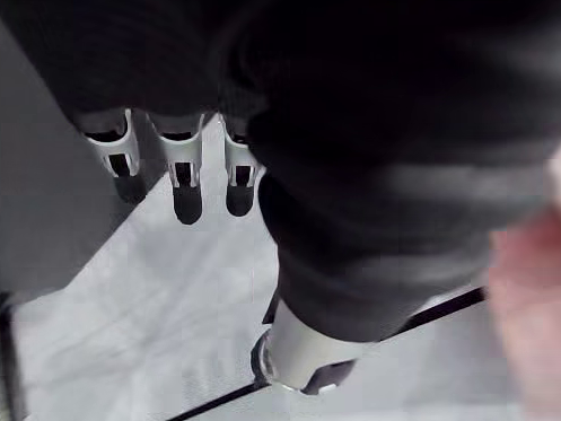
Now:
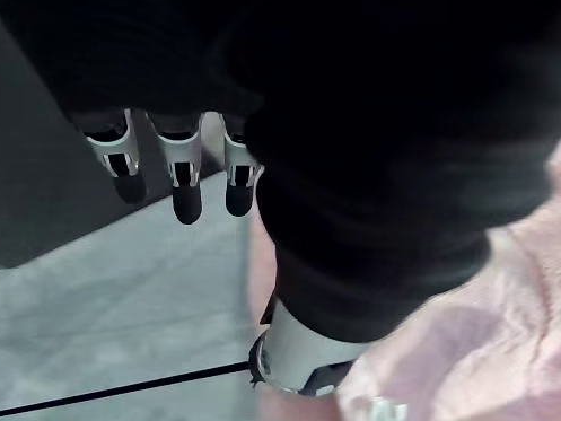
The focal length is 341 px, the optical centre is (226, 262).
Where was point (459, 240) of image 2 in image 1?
on the gripper
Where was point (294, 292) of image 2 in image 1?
on the gripper
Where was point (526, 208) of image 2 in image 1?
on the gripper
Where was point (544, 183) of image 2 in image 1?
on the gripper
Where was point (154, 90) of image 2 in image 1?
on the gripper
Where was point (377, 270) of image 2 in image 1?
on the gripper
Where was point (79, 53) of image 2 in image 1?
on the gripper
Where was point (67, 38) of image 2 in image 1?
on the gripper
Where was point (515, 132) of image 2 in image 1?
on the gripper
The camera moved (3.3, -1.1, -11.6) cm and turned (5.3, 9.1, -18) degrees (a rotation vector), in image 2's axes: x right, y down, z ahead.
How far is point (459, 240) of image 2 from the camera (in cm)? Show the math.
Same point in image 1: it moves with the camera, so can't triangulate
Depth ≈ 6.7 cm
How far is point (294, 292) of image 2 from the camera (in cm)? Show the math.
Same point in image 1: it moves with the camera, so can't triangulate
Depth ≈ 9.8 cm
